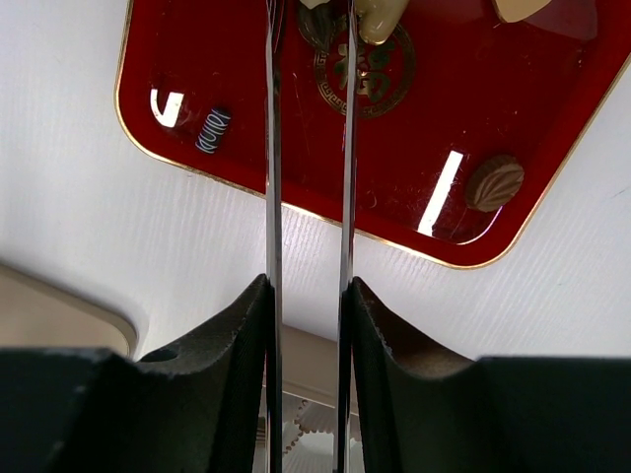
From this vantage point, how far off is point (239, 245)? 0.257 m
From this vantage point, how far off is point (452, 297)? 0.265 m
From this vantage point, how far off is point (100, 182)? 0.244 m
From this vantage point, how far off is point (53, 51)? 0.215 m
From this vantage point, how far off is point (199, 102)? 0.221 m
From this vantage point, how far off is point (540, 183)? 0.214 m
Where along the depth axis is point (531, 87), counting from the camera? 0.209 m
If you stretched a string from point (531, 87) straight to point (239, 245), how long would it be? 0.197 m
